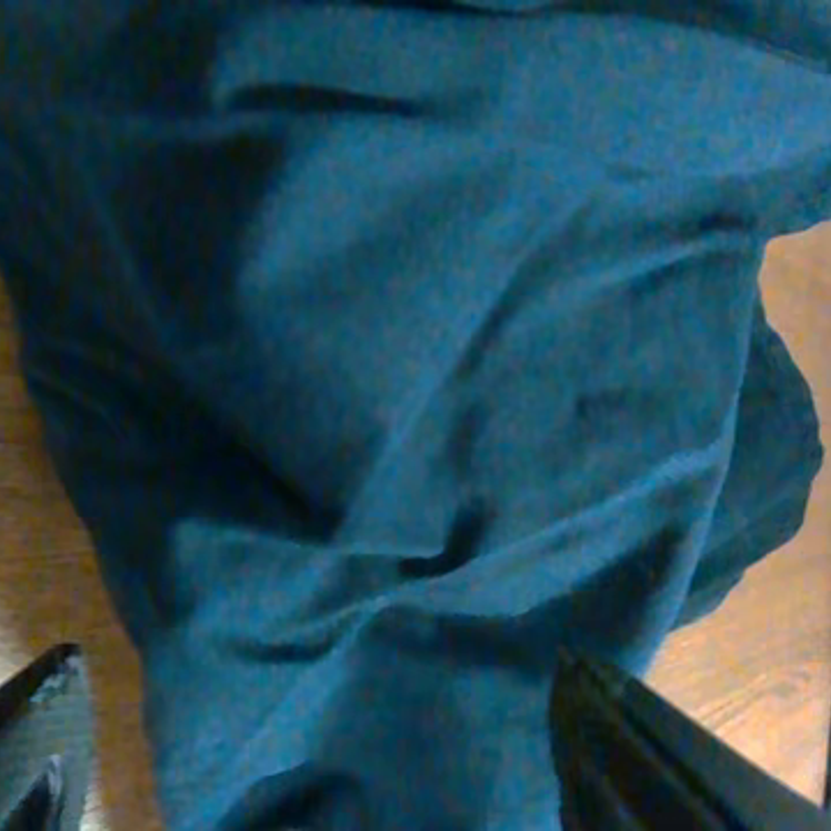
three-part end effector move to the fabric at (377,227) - right 1.0 centimeters, up 4.4 centimeters and forward 6.2 centimeters
